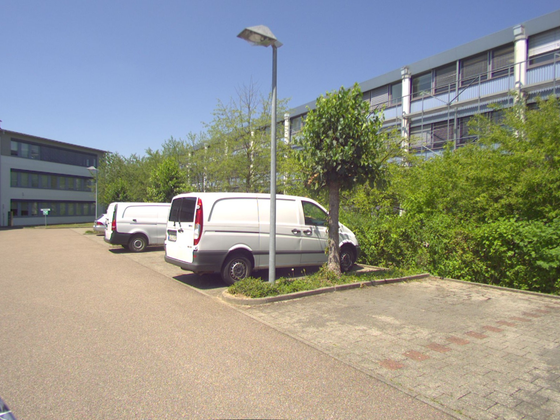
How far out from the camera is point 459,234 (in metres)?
8.23

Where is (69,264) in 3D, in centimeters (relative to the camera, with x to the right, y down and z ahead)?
(-619, 157, 983)

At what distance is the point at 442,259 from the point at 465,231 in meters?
0.80

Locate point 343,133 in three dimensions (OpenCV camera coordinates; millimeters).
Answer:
(1194, -1414, 6762)

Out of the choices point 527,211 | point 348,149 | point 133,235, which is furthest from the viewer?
point 133,235

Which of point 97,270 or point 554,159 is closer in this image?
point 554,159

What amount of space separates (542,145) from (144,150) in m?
32.0

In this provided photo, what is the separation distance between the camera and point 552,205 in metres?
7.20

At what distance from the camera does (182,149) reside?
32.2m

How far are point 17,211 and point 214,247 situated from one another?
40.4 metres

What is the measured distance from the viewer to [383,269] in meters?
8.40

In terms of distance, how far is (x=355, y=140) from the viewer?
22.3 ft

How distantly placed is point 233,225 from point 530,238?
18.4ft

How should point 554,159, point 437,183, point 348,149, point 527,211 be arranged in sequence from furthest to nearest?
point 437,183
point 527,211
point 554,159
point 348,149

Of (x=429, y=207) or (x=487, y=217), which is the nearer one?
(x=487, y=217)

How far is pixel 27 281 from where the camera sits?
7309 millimetres

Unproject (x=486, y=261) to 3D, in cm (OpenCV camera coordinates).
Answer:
(439, 108, 784)

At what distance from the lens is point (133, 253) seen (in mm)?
12867

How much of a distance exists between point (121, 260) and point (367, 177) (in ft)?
26.6

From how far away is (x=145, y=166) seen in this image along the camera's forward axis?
40.0 m

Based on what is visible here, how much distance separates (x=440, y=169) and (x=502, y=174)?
254 centimetres

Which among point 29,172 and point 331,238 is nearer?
point 331,238

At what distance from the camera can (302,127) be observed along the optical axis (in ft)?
23.4
